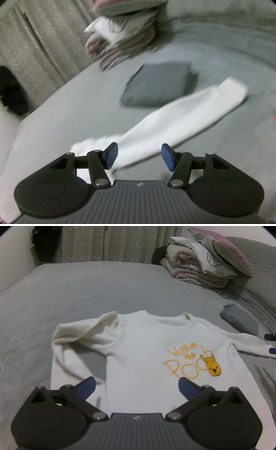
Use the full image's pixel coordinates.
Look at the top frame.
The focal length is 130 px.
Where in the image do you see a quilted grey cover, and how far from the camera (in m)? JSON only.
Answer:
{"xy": [224, 34], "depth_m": 0.337}

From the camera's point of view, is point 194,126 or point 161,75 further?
point 161,75

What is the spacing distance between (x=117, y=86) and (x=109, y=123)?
21.7 centimetres

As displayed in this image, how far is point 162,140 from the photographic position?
0.256 meters

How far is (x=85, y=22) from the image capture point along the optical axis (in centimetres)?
165.3

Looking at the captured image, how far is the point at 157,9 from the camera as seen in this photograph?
593 mm

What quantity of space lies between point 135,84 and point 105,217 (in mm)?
378

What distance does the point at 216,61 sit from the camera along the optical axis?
0.344 m

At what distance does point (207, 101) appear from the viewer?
27.4 centimetres

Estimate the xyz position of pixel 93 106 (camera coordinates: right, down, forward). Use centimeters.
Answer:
(-18.8, -3.2, 50.5)

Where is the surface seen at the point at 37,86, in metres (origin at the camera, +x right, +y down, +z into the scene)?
(-1.937, -0.538, 1.829)

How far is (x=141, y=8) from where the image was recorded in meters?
0.542

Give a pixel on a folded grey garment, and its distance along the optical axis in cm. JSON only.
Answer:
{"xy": [158, 86], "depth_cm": 33.0}

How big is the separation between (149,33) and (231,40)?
0.555 metres

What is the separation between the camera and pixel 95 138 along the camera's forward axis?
13.93 inches

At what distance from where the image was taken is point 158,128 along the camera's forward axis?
27.4 cm

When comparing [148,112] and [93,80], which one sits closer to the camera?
[148,112]

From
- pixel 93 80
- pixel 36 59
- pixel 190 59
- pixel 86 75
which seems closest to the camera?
pixel 190 59

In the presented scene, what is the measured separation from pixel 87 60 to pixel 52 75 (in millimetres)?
719
